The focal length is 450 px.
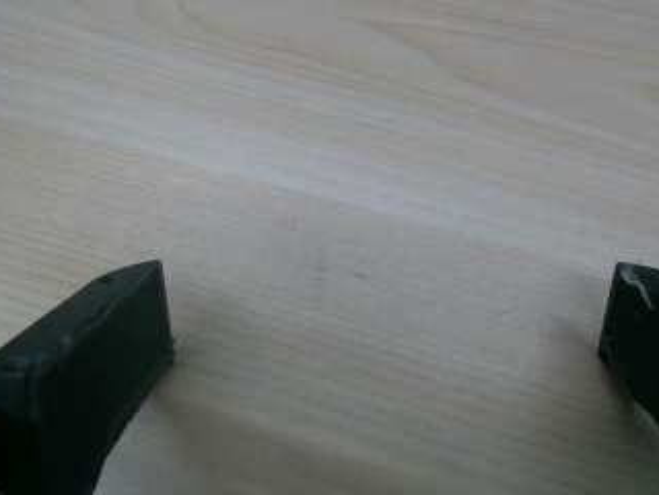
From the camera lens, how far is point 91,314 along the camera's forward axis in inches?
2.48

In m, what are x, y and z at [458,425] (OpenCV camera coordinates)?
(0.027, 0.037, 0.091)

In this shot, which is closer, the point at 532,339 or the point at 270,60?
the point at 532,339

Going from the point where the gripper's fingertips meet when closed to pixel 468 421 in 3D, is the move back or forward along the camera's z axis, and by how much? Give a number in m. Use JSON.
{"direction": "back", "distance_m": 0.020}

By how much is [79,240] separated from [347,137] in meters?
0.074

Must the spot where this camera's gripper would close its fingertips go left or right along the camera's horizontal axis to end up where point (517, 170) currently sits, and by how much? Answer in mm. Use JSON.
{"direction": "right", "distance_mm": 38}

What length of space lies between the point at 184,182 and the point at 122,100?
0.038m

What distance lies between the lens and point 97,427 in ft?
0.204

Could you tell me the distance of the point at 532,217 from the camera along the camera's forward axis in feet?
0.371

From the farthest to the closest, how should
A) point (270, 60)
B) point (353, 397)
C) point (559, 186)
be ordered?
point (270, 60) → point (559, 186) → point (353, 397)

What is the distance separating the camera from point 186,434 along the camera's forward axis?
9.3cm

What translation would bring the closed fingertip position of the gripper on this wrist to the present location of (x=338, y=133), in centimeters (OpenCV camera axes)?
(-1.0, -3.9, 1.5)

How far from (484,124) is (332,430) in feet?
0.301

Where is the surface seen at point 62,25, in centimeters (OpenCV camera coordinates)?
(-8.8, -7.4, 15.1)

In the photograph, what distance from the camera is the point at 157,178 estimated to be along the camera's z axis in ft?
0.398

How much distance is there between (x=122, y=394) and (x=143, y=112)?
92 mm

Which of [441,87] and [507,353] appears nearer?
[507,353]

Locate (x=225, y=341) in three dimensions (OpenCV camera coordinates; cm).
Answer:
(-2.3, 2.1, 10.1)

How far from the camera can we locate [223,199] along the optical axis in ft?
0.387

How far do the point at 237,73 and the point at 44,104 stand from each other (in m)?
0.057

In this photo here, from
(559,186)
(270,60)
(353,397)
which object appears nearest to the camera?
(353,397)

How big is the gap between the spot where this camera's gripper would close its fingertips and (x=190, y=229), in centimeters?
4.9

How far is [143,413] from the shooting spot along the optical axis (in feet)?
0.310

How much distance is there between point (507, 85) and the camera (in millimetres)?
133

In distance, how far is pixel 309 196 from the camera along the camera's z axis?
0.385 feet

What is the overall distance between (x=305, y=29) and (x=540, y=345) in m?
0.118

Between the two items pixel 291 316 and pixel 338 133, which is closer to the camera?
pixel 291 316
